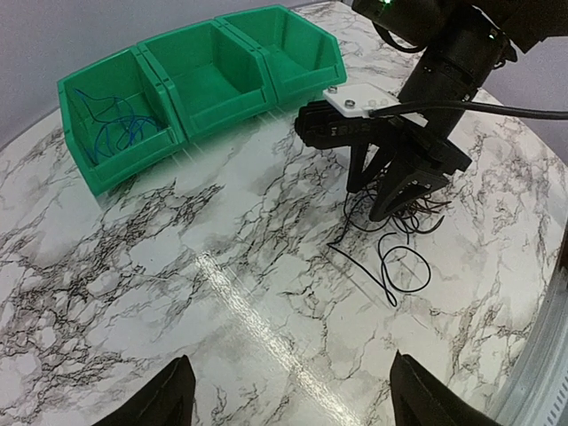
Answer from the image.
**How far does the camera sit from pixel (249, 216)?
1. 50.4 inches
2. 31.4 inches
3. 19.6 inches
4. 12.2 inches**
4

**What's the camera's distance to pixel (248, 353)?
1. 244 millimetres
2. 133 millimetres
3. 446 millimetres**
1

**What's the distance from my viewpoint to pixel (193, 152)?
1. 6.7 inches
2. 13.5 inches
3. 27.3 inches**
2

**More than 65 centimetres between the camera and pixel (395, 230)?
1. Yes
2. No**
2

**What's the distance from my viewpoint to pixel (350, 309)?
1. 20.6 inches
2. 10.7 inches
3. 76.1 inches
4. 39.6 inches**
2

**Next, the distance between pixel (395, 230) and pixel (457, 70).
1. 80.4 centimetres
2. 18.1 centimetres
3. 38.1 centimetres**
2

